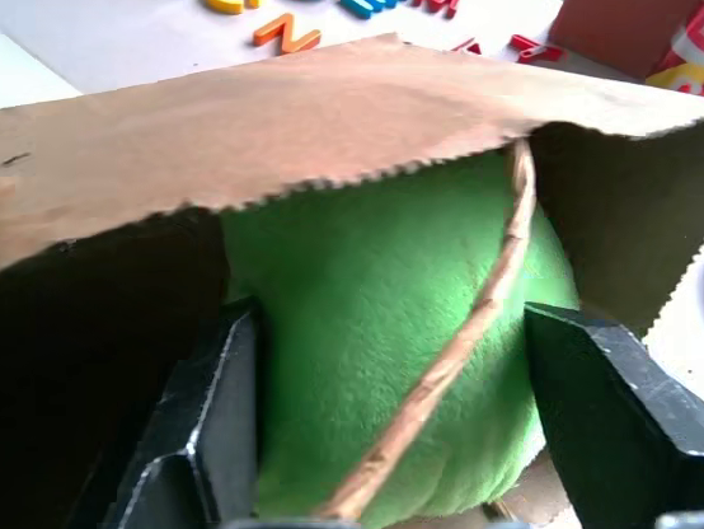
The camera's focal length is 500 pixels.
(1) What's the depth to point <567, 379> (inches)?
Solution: 3 inches
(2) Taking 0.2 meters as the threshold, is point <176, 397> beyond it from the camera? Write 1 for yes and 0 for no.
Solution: 0
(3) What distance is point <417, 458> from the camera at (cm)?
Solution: 8 centimeters
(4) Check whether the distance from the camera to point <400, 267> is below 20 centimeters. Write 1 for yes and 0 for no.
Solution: 1
